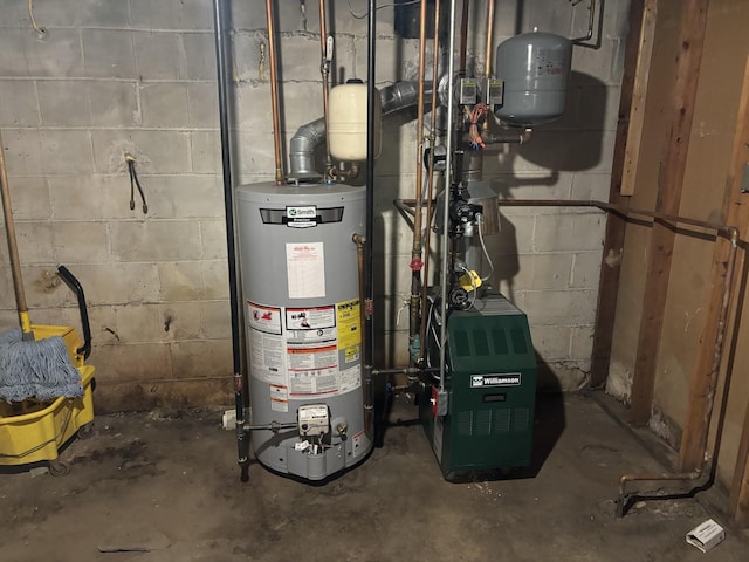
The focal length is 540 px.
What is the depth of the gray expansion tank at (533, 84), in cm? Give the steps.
Edge pixels: (533, 31), (533, 126)
True span ~ 35.8 cm
Span in pixels = 126 - 31 = 95 px
Depth = focal length * true span / span in pixels = 540 * 35.8 / 95 = 203.5 cm
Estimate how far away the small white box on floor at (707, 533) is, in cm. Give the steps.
Edge pixels: (692, 545), (721, 525)
True span ~ 12.0 cm
Span in pixels = sqrt((721 - 692)**2 + (545 - 525)**2) = 35 px
Depth = focal length * true span / span in pixels = 540 * 12.0 / 35 = 185.1 cm
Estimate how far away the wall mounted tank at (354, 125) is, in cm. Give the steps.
Edge pixels: (353, 79), (354, 161)
True span ~ 31.6 cm
Span in pixels = sqrt((354 - 353)**2 + (161 - 79)**2) = 82 px
Depth = focal length * true span / span in pixels = 540 * 31.6 / 82 = 208.1 cm
